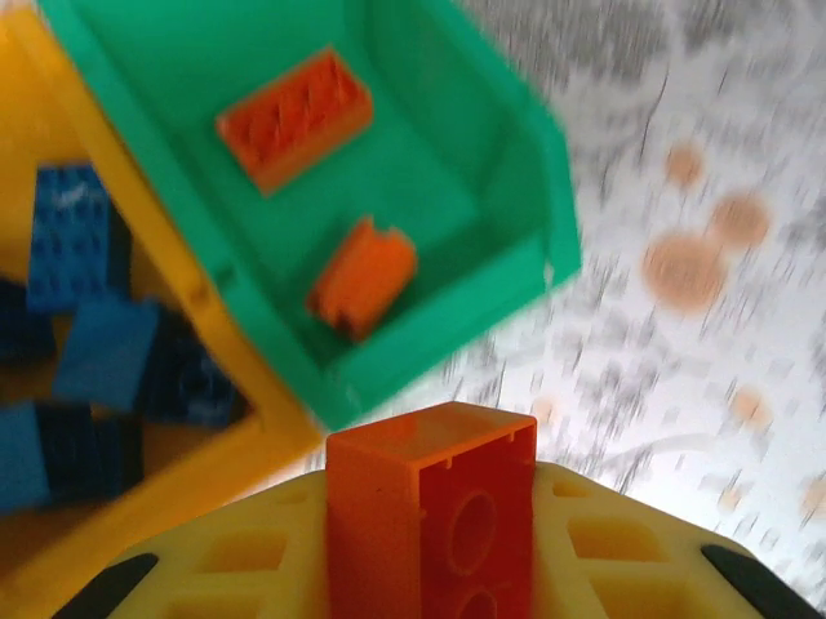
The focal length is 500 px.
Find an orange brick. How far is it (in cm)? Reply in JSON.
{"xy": [282, 129], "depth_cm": 22.2}
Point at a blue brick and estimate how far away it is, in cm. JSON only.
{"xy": [81, 241], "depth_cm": 20.6}
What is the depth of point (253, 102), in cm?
22.1
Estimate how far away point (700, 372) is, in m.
0.228
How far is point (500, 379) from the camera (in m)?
0.224
